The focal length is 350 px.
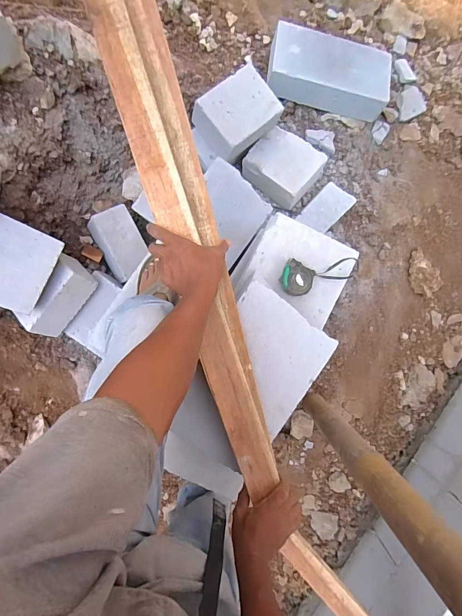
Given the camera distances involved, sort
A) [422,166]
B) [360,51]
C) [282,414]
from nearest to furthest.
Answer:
[282,414] → [360,51] → [422,166]

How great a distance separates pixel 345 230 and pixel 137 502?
108.4cm

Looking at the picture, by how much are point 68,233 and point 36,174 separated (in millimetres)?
190

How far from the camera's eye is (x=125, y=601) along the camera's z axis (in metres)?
0.276

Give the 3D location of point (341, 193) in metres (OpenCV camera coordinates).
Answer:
(0.340, -0.354, 1.079)

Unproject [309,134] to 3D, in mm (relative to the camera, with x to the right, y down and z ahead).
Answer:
(265, -583, 1178)

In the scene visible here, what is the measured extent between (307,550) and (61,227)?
1.062 metres

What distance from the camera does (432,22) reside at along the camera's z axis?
1302 millimetres

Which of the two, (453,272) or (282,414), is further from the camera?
(453,272)

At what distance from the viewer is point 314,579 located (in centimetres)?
83.5

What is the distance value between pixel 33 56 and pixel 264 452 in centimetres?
93.6

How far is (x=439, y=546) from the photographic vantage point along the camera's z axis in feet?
1.396

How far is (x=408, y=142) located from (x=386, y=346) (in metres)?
0.725

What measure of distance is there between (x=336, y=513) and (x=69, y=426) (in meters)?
1.284

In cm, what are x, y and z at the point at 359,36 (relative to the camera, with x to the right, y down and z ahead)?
(46.6, -99.0, 127.5)

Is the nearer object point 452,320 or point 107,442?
point 107,442

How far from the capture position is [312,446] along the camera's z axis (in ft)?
4.158

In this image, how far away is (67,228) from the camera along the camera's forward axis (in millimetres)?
1012

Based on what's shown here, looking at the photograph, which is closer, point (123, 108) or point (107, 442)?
point (107, 442)

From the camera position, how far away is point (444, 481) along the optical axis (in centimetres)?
104.9

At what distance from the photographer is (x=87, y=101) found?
87.8 centimetres

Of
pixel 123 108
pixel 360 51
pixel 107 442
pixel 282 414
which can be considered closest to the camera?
pixel 107 442

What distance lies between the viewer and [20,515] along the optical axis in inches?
7.93
